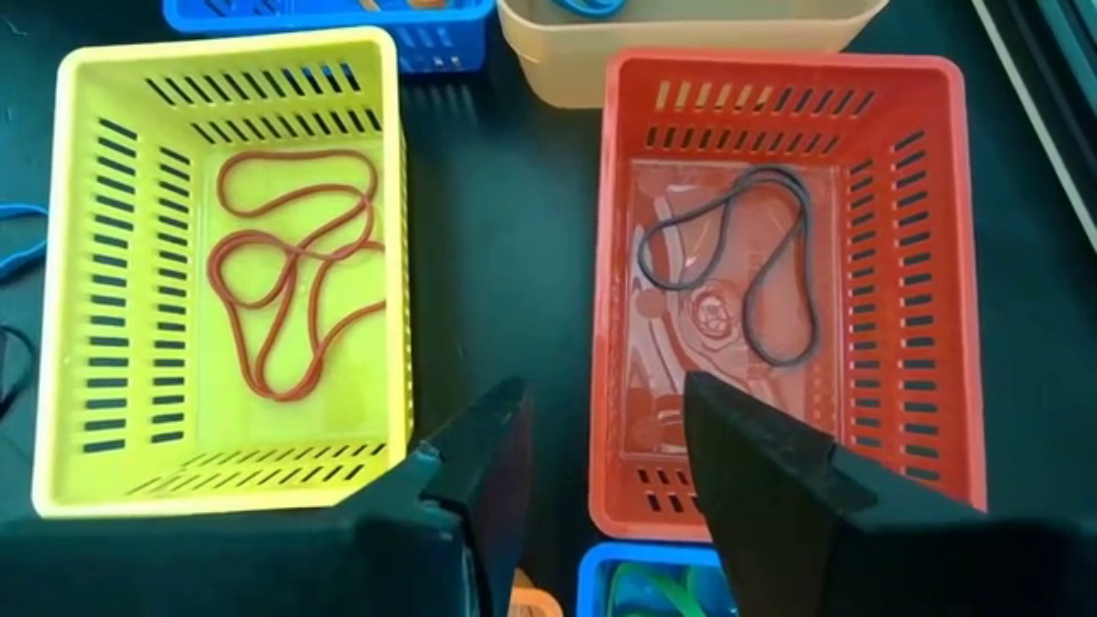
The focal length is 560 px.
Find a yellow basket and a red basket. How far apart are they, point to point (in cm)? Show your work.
Yellow basket: at (161, 439), depth: about 20.7 cm
Red basket: at (847, 117), depth: about 20.0 cm
Offset across the image: about 27.9 cm
Depth offset = 20.7 - 20.0 = 0.7 cm
Distance = sqrt(offset across the image^2 + depth offset^2) = sqrt(27.9^2 + 0.7^2) = 27.9 cm
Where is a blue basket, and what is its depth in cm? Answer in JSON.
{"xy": [439, 35], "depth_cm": 19.6}
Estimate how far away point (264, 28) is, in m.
0.186
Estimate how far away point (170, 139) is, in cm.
21.7
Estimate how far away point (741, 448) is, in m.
0.079
